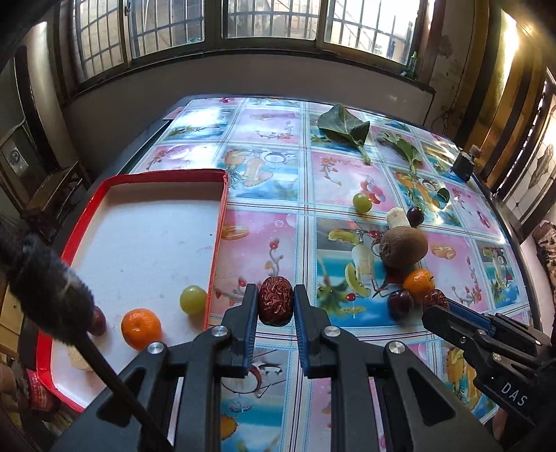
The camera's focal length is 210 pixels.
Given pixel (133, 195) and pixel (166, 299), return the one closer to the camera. pixel (166, 299)
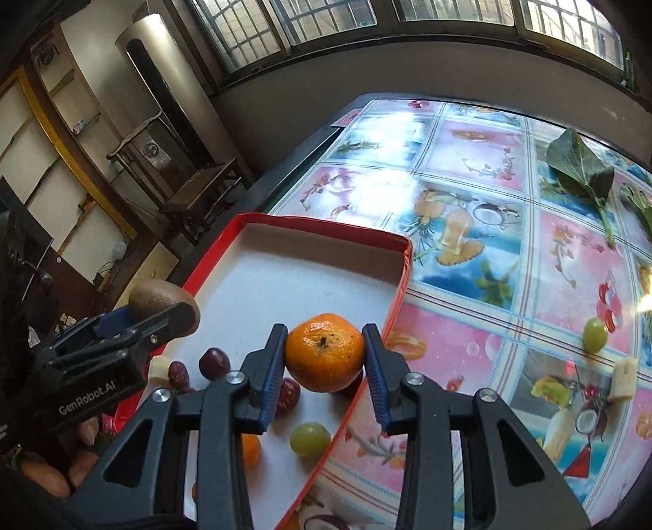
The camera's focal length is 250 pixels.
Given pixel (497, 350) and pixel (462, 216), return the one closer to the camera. pixel (497, 350)
